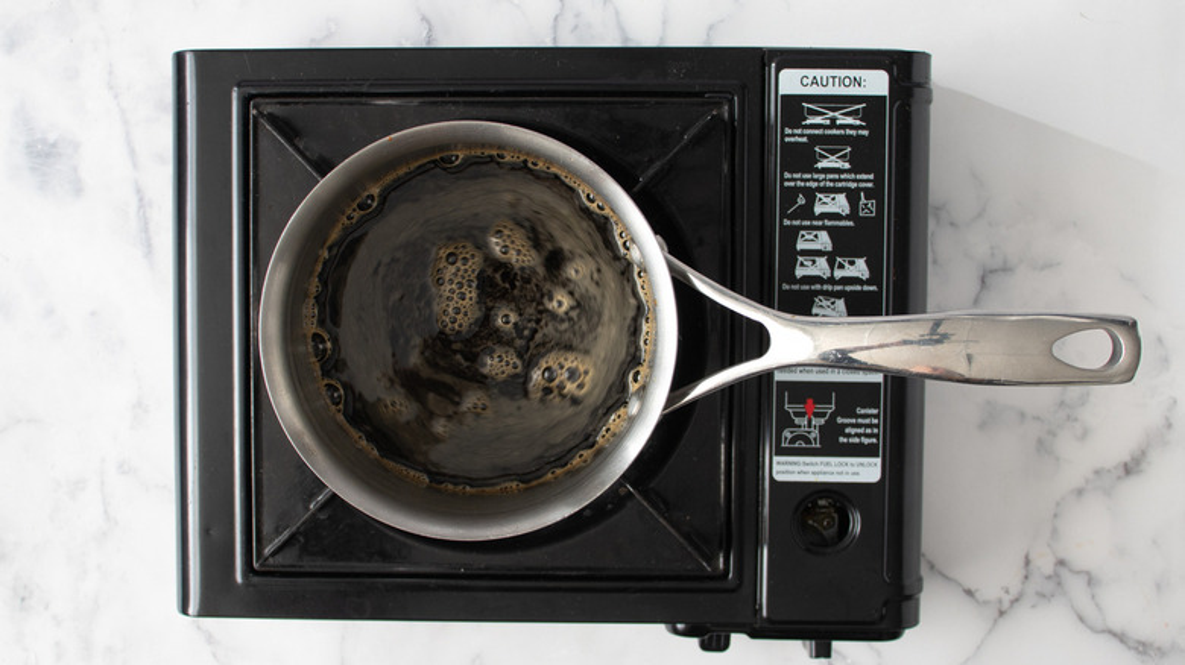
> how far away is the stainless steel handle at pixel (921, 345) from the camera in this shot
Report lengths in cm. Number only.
46.4
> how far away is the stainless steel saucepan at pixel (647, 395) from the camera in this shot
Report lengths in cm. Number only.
48.9
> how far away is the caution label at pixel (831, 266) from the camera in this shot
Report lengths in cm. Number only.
52.4
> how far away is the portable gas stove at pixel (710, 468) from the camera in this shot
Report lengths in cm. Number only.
53.1
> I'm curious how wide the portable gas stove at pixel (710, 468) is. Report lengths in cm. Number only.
34.0
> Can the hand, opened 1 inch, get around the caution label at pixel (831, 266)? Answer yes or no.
no
